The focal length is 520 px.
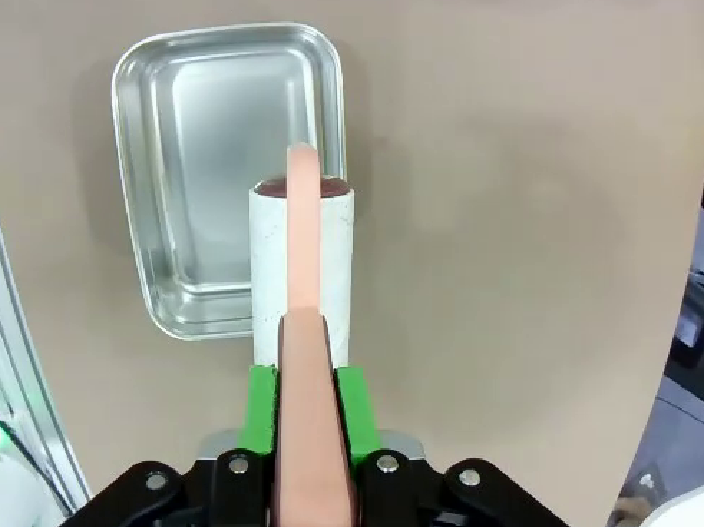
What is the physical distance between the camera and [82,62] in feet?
0.96

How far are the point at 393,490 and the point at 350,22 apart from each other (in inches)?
11.68

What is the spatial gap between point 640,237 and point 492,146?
0.566ft

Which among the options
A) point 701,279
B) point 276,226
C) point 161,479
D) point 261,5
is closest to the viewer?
point 161,479

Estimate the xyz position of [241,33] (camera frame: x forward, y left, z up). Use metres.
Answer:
(0.266, 0.060, 0.128)

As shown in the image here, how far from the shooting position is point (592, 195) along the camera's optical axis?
15.38 inches

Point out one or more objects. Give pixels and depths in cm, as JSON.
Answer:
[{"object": "roller", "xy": [304, 258], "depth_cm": 17.0}, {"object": "pan", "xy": [204, 165], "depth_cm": 33.3}]

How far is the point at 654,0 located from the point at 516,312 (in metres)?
0.29

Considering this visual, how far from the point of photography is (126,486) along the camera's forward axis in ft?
0.30

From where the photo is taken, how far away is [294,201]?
171 millimetres

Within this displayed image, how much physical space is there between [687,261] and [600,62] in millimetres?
219

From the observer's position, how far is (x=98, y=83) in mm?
300

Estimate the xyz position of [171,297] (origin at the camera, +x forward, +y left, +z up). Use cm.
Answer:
(33.2, 12.0, -2.2)

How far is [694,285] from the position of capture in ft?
4.46

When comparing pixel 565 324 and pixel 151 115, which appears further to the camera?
pixel 565 324

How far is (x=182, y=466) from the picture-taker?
421mm

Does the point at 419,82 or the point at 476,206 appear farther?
the point at 476,206

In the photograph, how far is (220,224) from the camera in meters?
0.35
